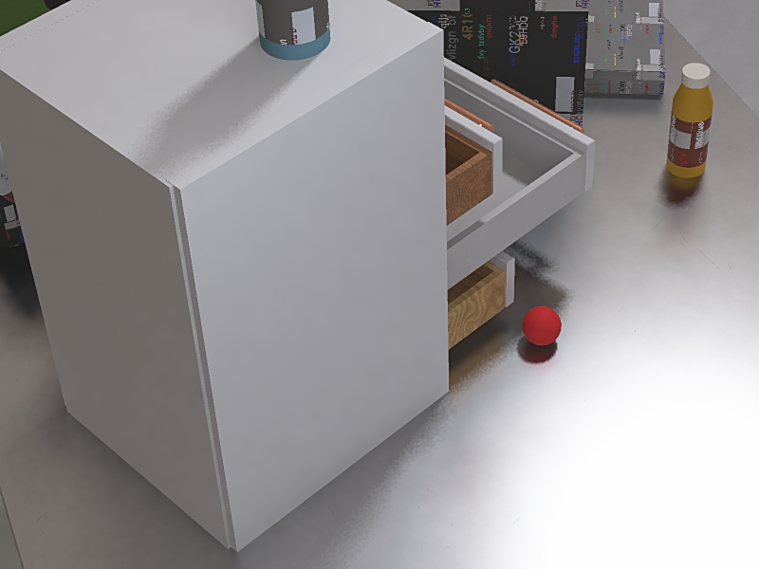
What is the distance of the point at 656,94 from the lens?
200.4cm

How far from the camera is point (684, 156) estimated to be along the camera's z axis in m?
1.869

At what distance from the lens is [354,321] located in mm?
1482

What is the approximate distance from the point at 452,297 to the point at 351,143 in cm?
41.1

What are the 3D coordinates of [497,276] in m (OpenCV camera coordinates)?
(0.119, -0.008, 1.681)

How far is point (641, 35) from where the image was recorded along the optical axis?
203.6cm

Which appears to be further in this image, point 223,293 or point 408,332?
point 408,332

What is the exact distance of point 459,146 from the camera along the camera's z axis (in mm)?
1583

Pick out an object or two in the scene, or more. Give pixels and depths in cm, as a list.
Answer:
- ball (542, 325): 167.8 cm

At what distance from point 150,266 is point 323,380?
0.229 meters

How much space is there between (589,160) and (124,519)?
58.4cm

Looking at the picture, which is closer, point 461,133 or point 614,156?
point 461,133

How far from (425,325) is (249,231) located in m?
0.306

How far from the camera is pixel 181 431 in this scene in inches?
57.74

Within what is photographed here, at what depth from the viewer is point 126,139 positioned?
127.9cm

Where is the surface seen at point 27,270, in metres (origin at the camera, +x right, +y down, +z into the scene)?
(-0.383, -0.015, 1.819)

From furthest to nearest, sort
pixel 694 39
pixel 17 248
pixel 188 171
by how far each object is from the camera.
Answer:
1. pixel 694 39
2. pixel 17 248
3. pixel 188 171

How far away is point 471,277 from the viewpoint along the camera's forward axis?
1724 millimetres
